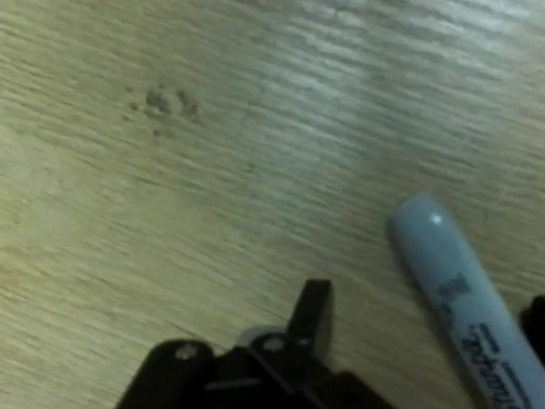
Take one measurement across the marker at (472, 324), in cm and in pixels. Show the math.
Actual span ≈ 1.8 cm
Opposite edges: (449, 339), (505, 305)
Span in pixels = sqrt((505 - 449)^2 + (339 - 305)^2) = 66 px
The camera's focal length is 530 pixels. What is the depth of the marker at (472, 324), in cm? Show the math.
Distance from the camera = focal length * actual span / span in pixels = 530 * 1.8 / 66 = 14.5 cm
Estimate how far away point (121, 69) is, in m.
0.170
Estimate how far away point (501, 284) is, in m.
0.161
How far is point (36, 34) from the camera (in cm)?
17.2
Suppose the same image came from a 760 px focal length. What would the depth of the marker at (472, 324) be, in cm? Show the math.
Distance from the camera = focal length * actual span / span in pixels = 760 * 1.8 / 66 = 20.7 cm
